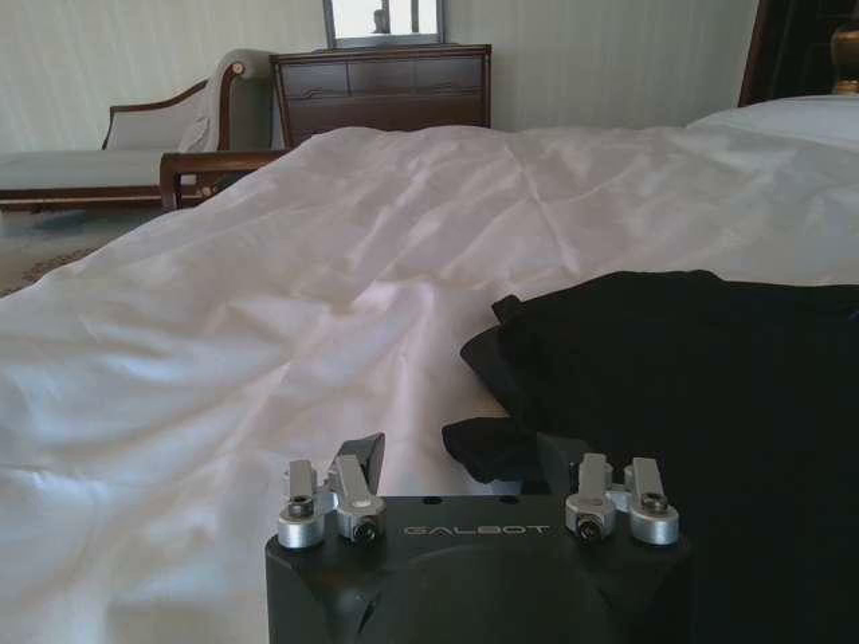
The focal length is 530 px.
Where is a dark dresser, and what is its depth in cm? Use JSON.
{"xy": [410, 87], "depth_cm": 275.8}
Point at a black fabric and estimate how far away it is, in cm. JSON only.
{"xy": [699, 372], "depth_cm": 29.8}
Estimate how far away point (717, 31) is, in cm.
303.1
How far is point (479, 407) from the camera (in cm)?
28.0
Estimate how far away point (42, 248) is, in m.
2.679
